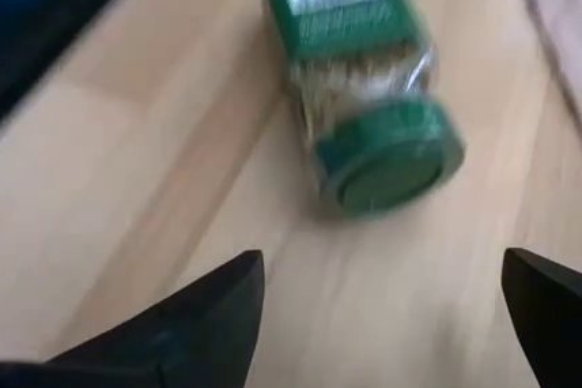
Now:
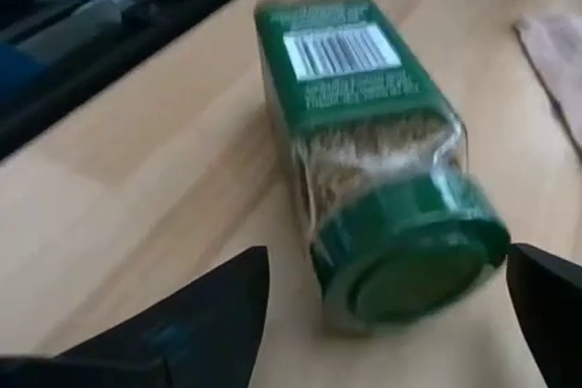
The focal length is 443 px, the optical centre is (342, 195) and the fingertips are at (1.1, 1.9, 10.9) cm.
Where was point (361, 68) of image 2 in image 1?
out of view
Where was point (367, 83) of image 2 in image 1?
[354, 16]
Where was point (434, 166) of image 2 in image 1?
[408, 87]
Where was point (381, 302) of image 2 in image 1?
[362, 197]
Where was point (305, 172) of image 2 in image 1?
[302, 94]
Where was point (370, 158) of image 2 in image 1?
[357, 79]
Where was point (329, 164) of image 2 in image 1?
[323, 86]
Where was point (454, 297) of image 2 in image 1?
[418, 194]
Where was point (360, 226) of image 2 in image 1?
[347, 144]
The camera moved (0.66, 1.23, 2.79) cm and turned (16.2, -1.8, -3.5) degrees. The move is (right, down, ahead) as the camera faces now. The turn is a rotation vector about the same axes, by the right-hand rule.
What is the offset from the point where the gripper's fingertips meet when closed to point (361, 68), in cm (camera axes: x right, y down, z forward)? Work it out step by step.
Same point in image 1: out of view, so can't triangulate
Estimated depth ≈ 11.5 cm
Right of the camera = (x − centre x) × depth ÷ focal length = (361 − 342) × 11.5 ÷ 443 = 0.5 cm
Down from the camera = (y − centre y) × depth ÷ focal length = (68 − 195) × 11.5 ÷ 443 = -3.3 cm
From the fingertips = (right, down, depth) − fingertips = (0.5, -3.3, 11.5) − (1.1, 1.9, 10.9) = (-0.6, -5.2, 0.6) cm
Between the fingers? no
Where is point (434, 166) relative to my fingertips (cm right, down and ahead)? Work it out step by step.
Same point in image 1: (408, 87)
Lens distortion: small
Without the rotation = (408, 87) rotated by (-16.2, 1.8, 3.5) degrees = (423, 219)
Shift in y = 219 − 166 = 53 px
Pixels from centre = 219 − 195 = 24 px
Depth = (focal length × move down − pixels from centre × move ahead) ÷ shift = (443 × 1.23 − 24 × 2.79) ÷ 53 = (544.89 − 66.96) ÷ 53 = 477.93 ÷ 53 = 9.0 cm
Right of the camera = (x − centre x) × depth ÷ focal length = (434 − 342) × 9.0 ÷ 443 = 1.9 cm
Down from the camera = (y − centre y) × depth ÷ focal length = (166 − 195) × 9.0 ÷ 443 = -0.6 cm
From the fingertips = (right, down, depth) − fingertips = (1.9, -0.6, 9.0) − (1.1, 1.9, 10.9) = (0.8, -2.5, -1.9) cm
Between the fingers? no
